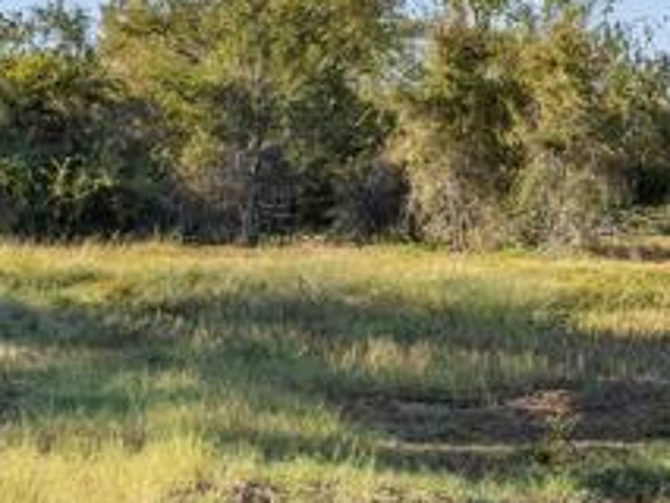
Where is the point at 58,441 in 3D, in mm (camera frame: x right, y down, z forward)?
(-1767, 1212, 9483)

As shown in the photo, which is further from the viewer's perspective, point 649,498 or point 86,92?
point 86,92

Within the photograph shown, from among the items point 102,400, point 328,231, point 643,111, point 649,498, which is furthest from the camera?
point 328,231

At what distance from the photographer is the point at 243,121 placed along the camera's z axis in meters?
33.7

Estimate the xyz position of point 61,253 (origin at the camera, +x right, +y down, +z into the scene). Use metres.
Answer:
(-4.62, 0.02, 24.97)

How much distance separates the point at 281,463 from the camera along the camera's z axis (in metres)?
9.13

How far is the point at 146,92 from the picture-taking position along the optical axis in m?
34.0

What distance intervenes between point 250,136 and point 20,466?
26.0 m

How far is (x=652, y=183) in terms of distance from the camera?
1459 inches

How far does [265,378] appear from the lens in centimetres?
1315

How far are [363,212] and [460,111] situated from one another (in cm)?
442

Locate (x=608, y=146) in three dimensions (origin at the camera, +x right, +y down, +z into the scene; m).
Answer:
(5.31, -2.06, 29.06)

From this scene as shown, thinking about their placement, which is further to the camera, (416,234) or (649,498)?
(416,234)

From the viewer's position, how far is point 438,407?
1251cm

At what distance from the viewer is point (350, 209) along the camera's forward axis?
1349 inches

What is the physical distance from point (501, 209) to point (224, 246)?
19.1 ft

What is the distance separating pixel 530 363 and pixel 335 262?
10.9m

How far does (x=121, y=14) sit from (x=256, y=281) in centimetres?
1959

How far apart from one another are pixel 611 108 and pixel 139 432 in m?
20.4

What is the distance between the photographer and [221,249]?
29.6 meters

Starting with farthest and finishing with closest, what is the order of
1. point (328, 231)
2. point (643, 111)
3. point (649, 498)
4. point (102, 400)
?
1. point (328, 231)
2. point (643, 111)
3. point (102, 400)
4. point (649, 498)

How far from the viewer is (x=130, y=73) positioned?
1359 inches

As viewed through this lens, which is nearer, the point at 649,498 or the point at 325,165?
the point at 649,498
